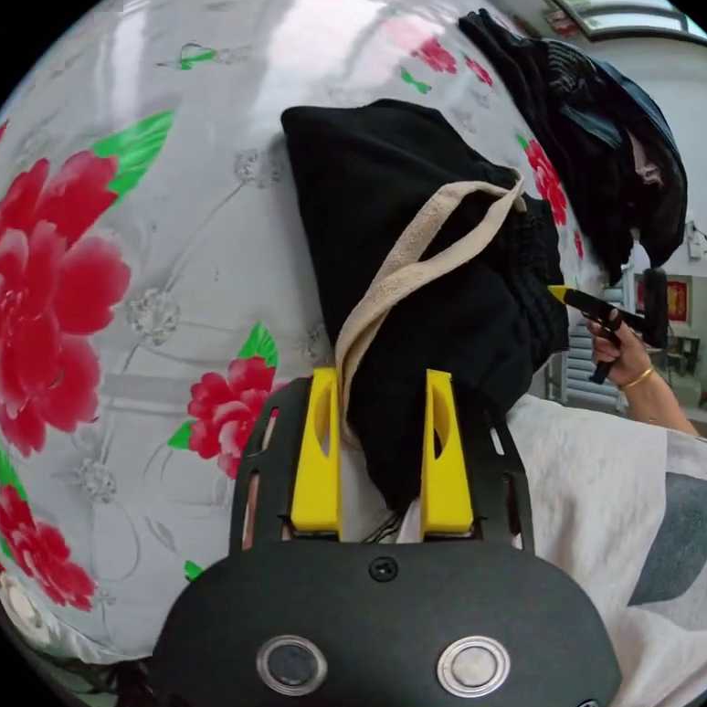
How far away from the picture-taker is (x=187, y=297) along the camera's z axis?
160 mm

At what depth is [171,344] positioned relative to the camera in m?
0.155

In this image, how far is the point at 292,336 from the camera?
0.199 m

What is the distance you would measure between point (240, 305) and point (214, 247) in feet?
0.158

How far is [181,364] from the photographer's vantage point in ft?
0.520

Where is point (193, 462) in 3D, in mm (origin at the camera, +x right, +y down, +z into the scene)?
(-121, 77, 160)

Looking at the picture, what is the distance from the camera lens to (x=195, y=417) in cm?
10.8

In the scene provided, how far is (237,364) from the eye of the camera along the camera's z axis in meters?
0.117

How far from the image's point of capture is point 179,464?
0.510ft

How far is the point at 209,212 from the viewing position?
0.532 ft

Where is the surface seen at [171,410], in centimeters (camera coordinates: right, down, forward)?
(-12.9, 3.7, 15.4)

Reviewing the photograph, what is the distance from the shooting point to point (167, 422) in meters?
0.152

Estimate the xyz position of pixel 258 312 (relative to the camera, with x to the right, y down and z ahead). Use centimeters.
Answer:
(-7.2, -3.1, 18.6)
